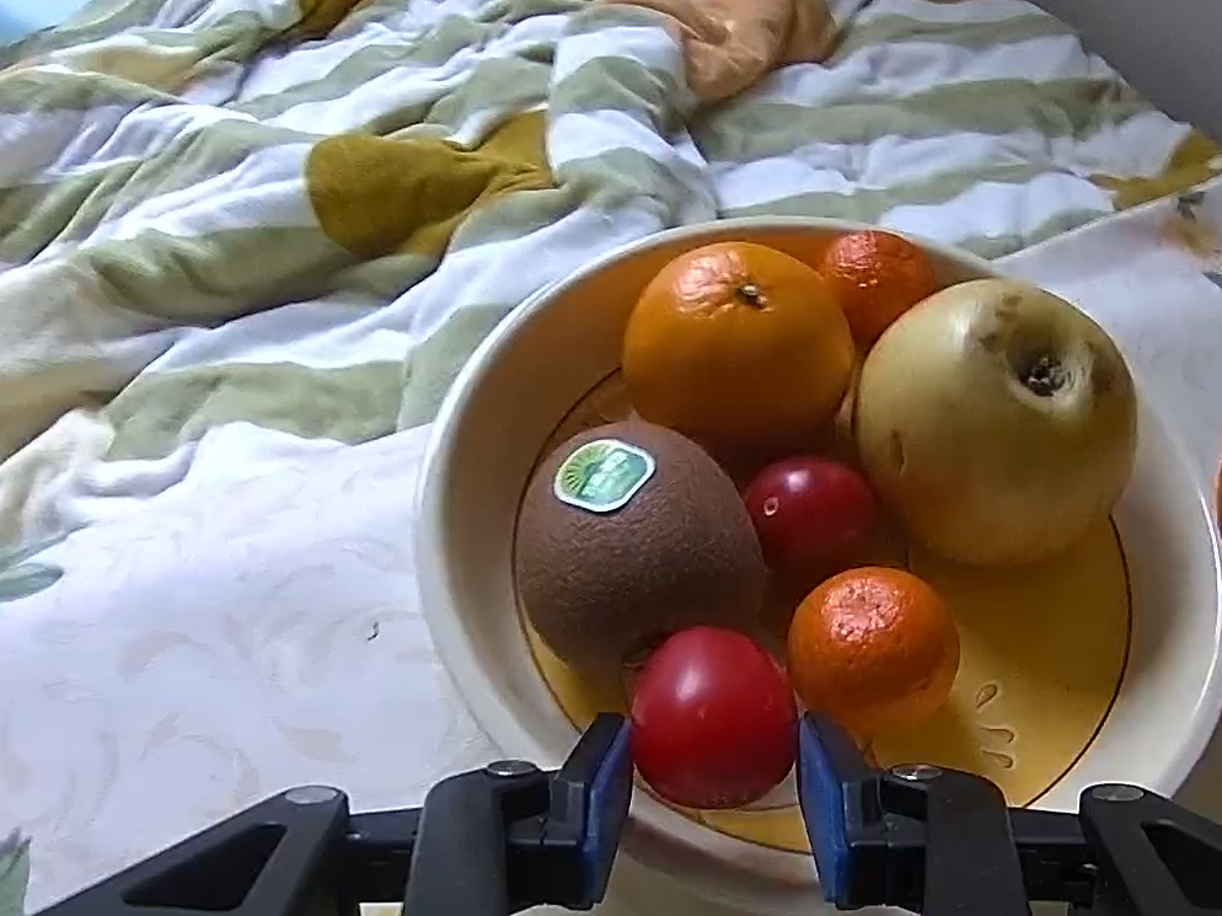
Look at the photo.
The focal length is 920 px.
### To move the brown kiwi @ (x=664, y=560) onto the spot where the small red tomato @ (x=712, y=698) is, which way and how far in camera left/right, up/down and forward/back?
right by 1.0 centimetres, down by 2.0 centimetres, back by 4.3 centimetres

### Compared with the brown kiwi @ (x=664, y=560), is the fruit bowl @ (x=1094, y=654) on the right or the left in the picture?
right

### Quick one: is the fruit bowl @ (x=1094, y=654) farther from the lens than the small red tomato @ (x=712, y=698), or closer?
farther

